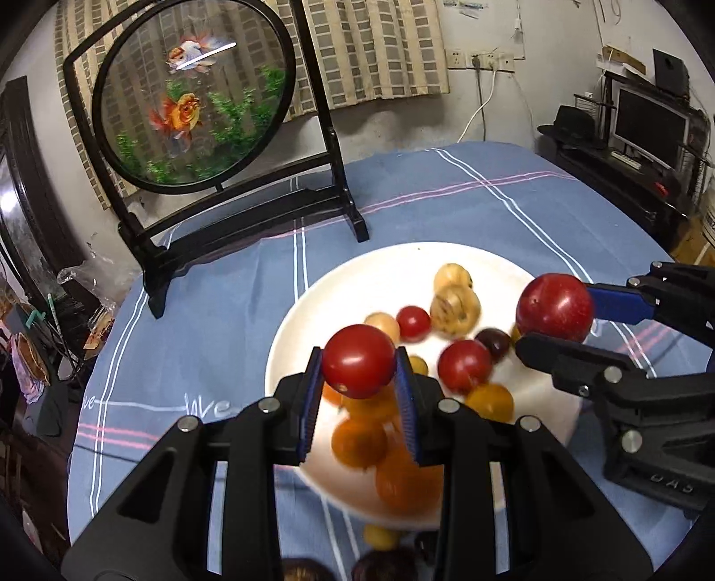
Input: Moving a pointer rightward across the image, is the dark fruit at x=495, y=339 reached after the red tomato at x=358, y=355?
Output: yes
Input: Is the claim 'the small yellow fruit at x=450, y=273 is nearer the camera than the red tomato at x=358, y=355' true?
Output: no
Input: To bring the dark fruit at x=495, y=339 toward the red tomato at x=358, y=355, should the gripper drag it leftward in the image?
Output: yes
